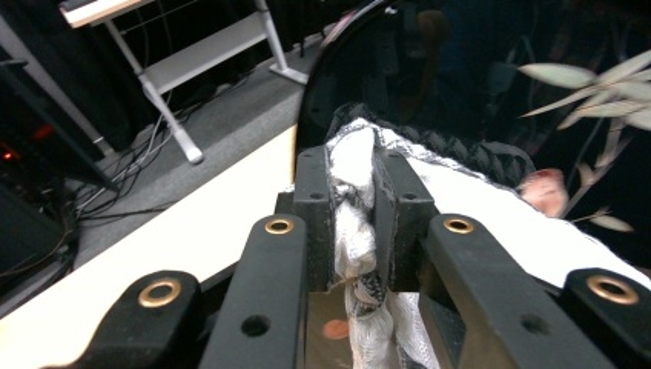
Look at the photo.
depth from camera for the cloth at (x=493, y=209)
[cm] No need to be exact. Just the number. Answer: 10
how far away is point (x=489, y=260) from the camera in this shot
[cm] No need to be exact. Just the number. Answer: 6
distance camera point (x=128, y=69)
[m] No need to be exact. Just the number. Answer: 1.72
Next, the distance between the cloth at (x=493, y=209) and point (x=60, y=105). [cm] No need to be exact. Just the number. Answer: 214
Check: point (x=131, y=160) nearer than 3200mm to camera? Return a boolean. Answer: true
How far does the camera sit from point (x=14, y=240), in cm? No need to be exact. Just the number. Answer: 116
